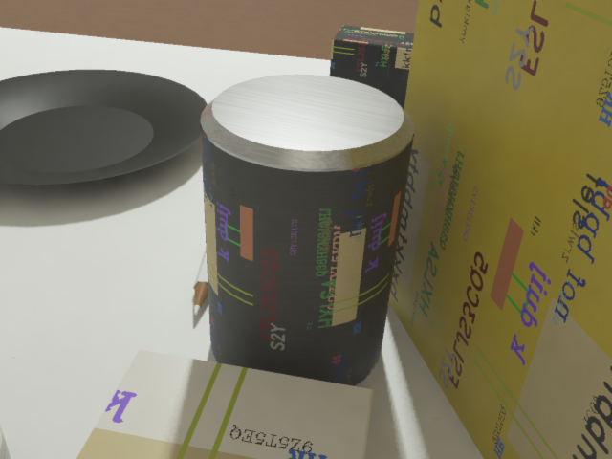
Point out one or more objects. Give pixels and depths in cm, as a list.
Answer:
- can [302,223]: 20.6 cm

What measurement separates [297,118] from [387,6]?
3995mm

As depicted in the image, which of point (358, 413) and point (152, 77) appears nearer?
point (358, 413)

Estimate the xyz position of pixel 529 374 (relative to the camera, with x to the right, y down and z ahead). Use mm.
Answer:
(70, 45, 202)

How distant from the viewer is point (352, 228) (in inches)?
8.31

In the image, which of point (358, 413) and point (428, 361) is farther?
point (428, 361)

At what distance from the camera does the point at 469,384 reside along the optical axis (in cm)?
24.1

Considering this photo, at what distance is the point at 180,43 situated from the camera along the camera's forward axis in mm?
3174

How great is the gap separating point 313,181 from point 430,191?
7.2 centimetres

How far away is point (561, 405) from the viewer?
0.188 metres

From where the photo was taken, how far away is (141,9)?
3.650 m

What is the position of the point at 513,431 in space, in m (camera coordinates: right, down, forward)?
(0.069, 0.067, 0.215)

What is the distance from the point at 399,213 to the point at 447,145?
3.1 cm

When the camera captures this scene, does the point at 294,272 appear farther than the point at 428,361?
No

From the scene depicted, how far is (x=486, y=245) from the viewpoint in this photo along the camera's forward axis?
0.715 feet

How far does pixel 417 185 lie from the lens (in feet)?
0.866

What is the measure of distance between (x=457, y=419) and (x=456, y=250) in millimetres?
68

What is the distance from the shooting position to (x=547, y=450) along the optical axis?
0.198 meters
